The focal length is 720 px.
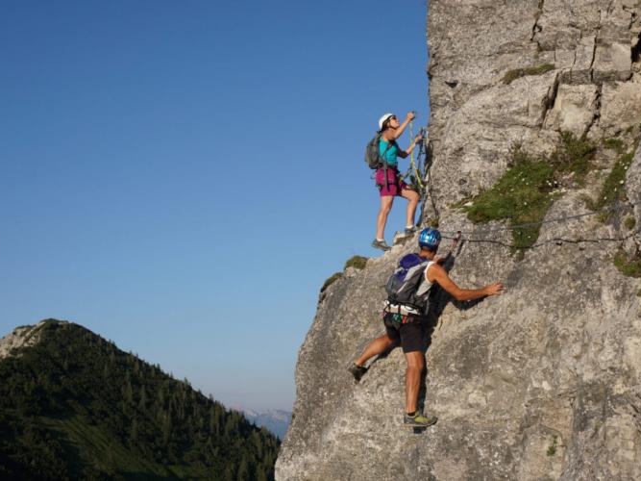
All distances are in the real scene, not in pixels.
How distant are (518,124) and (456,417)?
26.4ft

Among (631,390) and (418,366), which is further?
(418,366)

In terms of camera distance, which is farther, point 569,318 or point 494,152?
point 494,152

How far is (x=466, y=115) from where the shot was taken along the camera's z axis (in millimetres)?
19347

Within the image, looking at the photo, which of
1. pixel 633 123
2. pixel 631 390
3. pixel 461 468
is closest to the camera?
pixel 631 390

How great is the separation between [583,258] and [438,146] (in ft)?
23.9

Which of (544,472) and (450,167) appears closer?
(544,472)

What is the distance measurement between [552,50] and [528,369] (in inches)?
384

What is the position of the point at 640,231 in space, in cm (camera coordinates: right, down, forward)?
(577, -16, 1305)

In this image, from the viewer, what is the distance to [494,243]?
629 inches

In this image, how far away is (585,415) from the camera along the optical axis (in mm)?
12117

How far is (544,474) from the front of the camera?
12667 mm

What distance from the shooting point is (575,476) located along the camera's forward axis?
1167cm

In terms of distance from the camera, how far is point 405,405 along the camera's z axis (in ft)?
50.5

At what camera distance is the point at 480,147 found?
18692mm

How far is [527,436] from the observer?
1309 centimetres

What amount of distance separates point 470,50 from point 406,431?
11.5 meters

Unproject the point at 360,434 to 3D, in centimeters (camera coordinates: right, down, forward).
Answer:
(90, 429, 1600)

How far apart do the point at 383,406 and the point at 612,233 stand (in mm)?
5986

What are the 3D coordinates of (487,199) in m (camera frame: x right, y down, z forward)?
(4.02, -0.98, 17.39)

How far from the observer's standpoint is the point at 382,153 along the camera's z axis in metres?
20.3

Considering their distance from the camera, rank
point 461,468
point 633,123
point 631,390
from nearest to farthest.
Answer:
1. point 631,390
2. point 461,468
3. point 633,123

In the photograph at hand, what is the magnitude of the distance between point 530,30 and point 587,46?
6.60 ft
